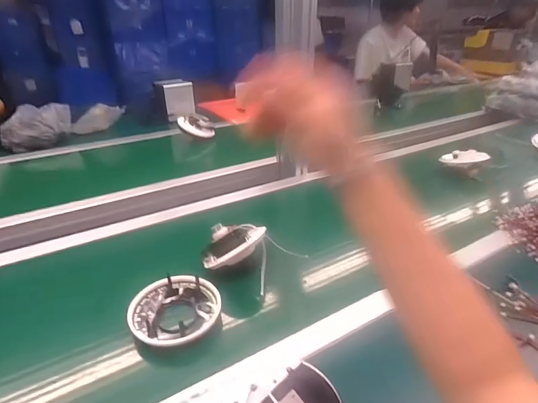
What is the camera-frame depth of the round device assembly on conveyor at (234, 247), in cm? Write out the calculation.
Edge pixels: (203, 267), (265, 226)
Real size across the view ≈ 13.2 cm
Apparent size = √((265 - 203)² + (267 - 226)²) = 74 px
Focal length ≈ 350 px
Distance from the camera = focal length · real size / apparent size = 350 · 13.2 / 74 = 62.4 cm
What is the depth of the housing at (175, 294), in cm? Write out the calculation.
Edge pixels: (126, 311), (221, 311)
Real size across the view ≈ 14.5 cm
Apparent size = 221 - 126 = 95 px
Distance from the camera = focal length · real size / apparent size = 350 · 14.5 / 95 = 53.4 cm
